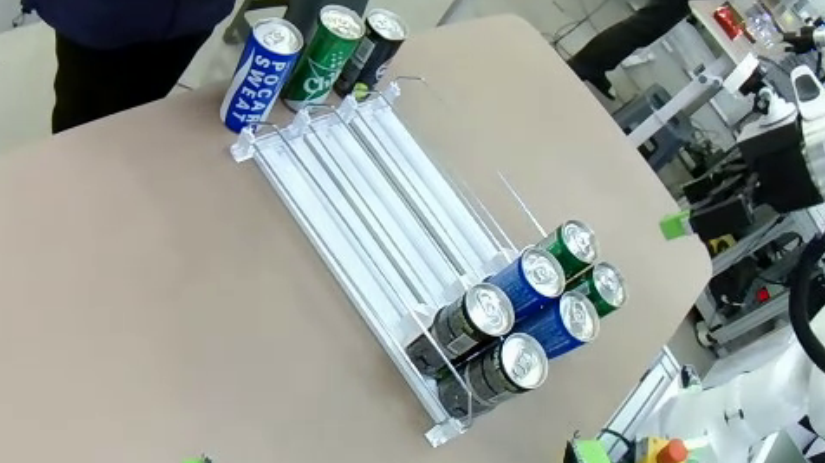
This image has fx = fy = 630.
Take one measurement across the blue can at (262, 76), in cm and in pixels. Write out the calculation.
True span: about 5.0 cm
Edge pixels: (237, 64), (281, 86)
Span in the image = sqrt((281 - 237)^2 + (86 - 64)^2) = 49 px
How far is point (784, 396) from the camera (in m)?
0.759
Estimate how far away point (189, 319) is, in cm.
56.4
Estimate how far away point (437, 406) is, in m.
0.624
